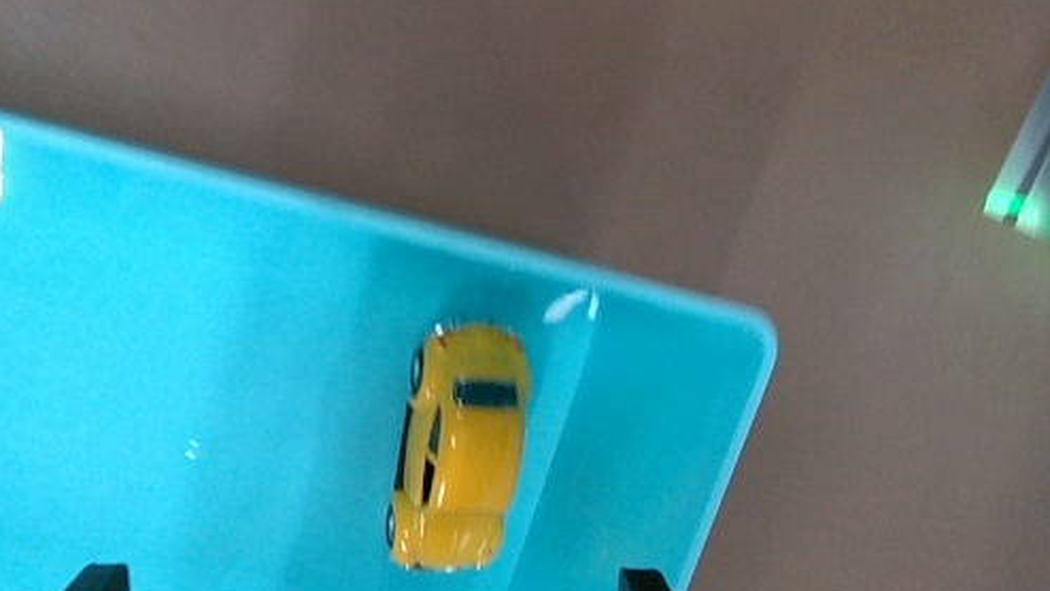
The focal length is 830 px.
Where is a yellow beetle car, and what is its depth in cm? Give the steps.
Position in the image: (462, 438)
Edge pixels: (440, 569), (482, 326)
Size in the image = √((482 − 440)² + (569 − 326)²) = 247 px
True size ≈ 9.7 cm
Depth = focal length × true size / size in the image = 830 × 9.7 / 247 = 32.6 cm
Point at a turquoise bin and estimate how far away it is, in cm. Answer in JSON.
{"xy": [43, 349], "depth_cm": 30.3}
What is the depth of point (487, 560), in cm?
32.9
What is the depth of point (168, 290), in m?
0.309
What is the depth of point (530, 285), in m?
0.341
